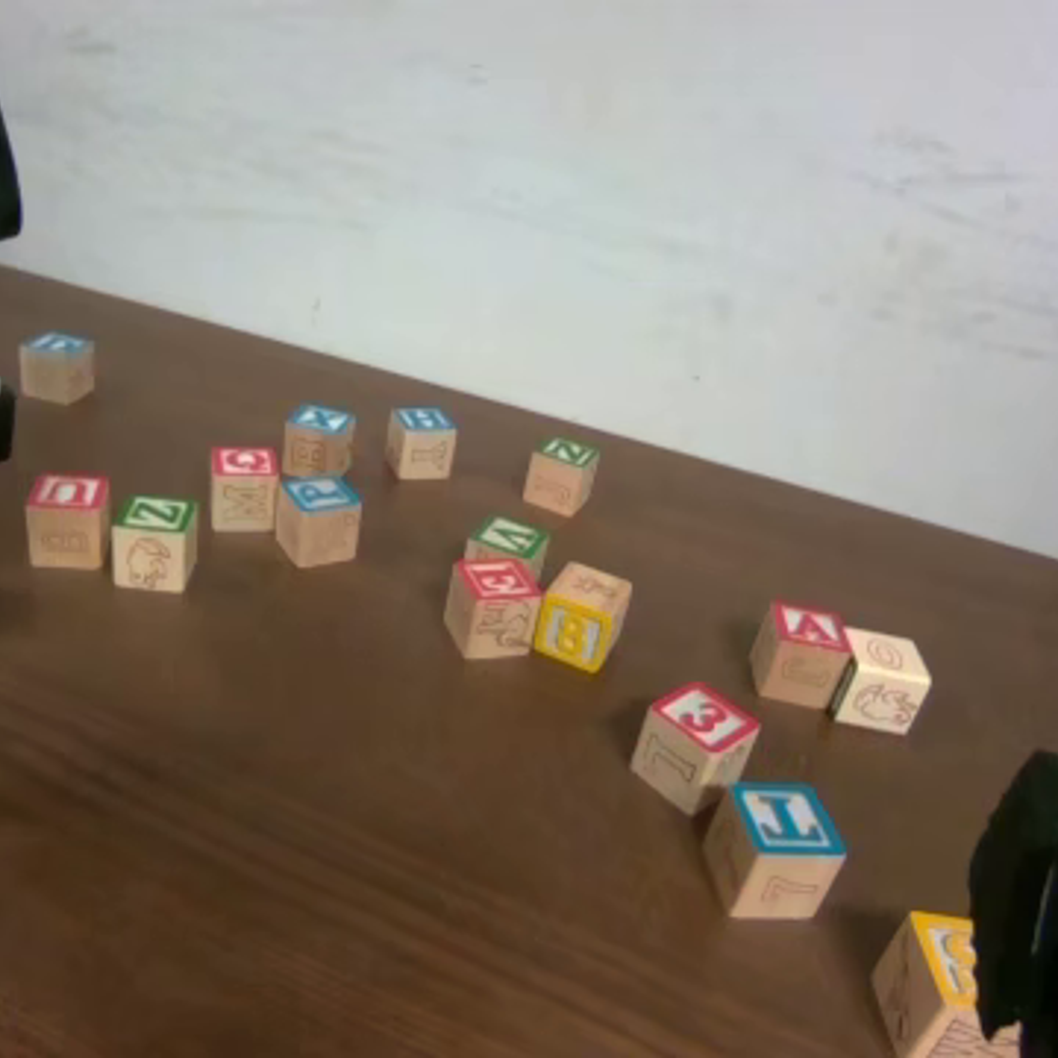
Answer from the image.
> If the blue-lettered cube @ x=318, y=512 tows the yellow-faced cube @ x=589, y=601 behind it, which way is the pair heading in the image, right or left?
left
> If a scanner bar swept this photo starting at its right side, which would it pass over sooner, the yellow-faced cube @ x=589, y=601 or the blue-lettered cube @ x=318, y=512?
the yellow-faced cube
